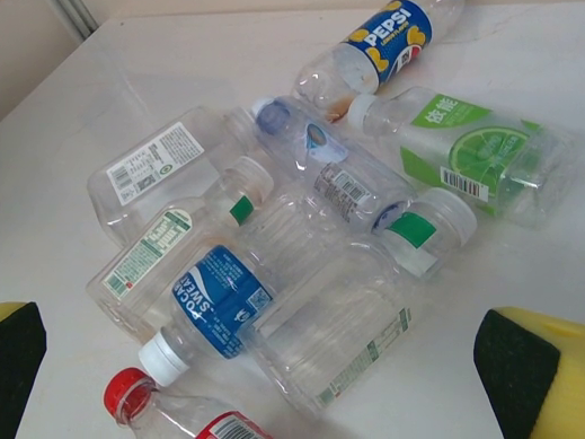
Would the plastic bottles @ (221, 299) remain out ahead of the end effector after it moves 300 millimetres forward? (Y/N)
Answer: N
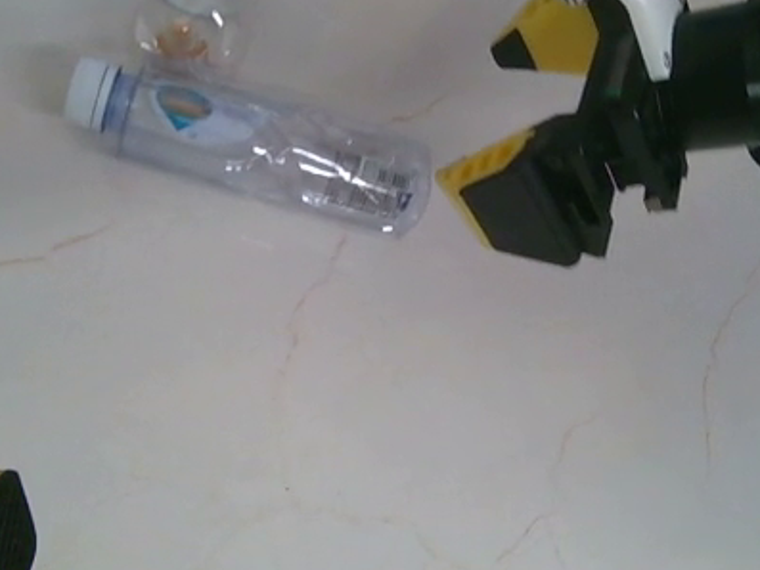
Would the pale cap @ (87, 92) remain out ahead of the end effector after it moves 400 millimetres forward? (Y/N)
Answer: N
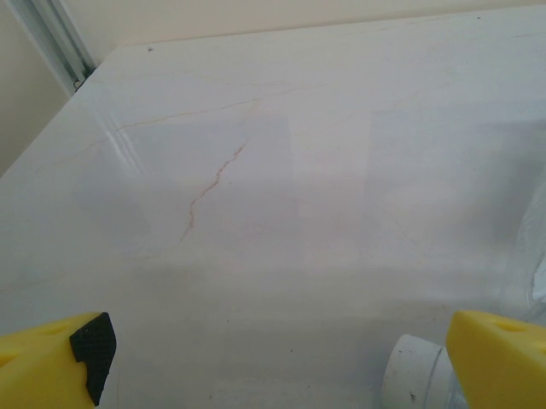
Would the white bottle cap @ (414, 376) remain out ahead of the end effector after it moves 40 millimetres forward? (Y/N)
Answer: N
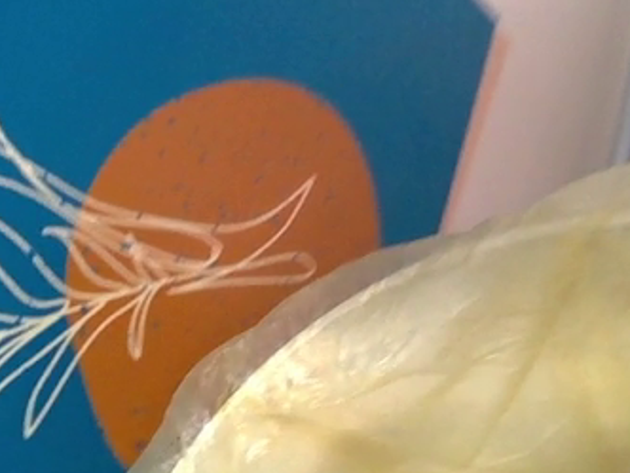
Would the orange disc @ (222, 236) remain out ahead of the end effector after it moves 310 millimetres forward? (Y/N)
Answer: N
